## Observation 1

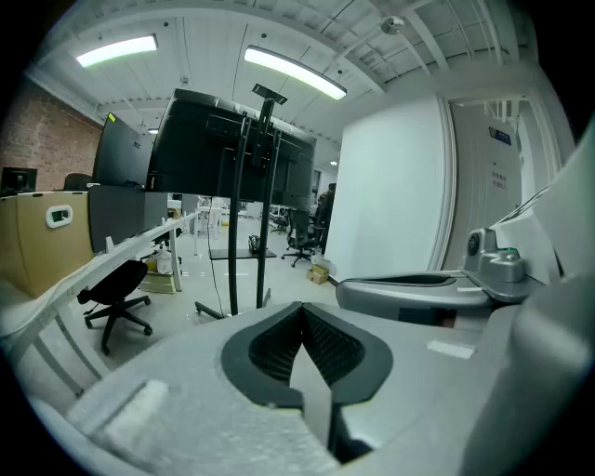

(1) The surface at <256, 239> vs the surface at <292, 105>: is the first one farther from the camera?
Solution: No.
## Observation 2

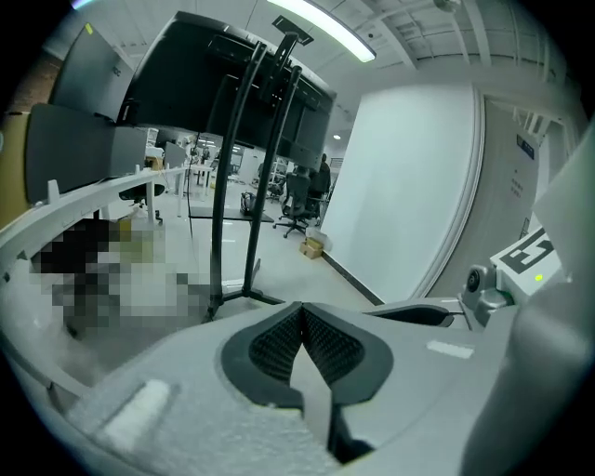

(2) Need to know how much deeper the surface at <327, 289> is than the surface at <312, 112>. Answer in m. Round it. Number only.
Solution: 0.6
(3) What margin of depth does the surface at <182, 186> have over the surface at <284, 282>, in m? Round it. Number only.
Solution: 0.4
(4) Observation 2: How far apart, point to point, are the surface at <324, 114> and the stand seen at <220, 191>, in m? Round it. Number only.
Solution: 0.9
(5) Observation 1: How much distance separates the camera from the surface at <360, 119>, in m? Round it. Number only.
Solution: 1.5
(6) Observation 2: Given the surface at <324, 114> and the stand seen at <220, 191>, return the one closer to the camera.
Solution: stand seen at <220, 191>
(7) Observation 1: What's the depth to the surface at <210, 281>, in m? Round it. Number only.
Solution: 1.5
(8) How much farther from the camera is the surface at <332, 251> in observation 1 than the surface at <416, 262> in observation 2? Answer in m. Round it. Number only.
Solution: 1.0
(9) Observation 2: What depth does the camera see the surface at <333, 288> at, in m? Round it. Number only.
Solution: 1.3
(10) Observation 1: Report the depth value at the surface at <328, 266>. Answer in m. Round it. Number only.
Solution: 1.9
